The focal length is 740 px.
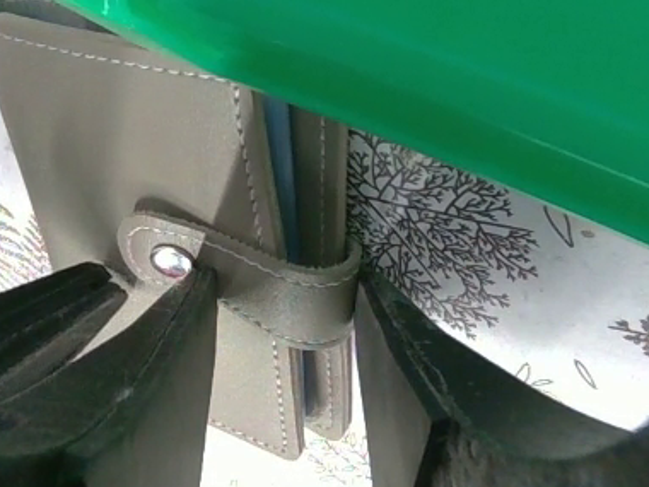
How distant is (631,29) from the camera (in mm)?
73

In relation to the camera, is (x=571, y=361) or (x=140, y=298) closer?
(x=571, y=361)

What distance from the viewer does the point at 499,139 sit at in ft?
0.224

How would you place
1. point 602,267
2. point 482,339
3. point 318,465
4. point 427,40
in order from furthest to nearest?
point 318,465
point 482,339
point 602,267
point 427,40

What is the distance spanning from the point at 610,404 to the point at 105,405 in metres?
0.098

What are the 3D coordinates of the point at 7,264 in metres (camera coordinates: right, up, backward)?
(-0.098, -0.006, -0.225)

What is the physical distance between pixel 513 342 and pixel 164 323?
68 millimetres

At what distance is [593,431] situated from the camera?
7.5 centimetres

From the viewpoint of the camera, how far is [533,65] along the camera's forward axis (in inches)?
2.66

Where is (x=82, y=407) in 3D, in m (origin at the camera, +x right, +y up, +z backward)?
(-0.026, -0.017, -0.079)

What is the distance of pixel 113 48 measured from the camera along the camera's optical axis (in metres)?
0.123

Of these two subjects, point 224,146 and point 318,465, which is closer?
point 224,146

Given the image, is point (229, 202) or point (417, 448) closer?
point (417, 448)

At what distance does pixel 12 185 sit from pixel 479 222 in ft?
0.431

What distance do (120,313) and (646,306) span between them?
110 mm

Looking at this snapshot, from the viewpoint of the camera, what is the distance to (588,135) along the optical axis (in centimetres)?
6.5

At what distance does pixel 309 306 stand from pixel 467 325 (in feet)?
0.103

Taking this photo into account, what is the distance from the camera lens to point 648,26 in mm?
74

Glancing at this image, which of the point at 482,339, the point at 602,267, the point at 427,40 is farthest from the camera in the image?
the point at 482,339

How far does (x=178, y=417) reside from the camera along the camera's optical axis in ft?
0.324

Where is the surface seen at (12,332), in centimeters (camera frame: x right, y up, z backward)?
(-6.2, -1.8, -14.5)

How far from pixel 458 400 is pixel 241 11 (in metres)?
0.048

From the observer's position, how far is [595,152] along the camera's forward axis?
0.214 feet
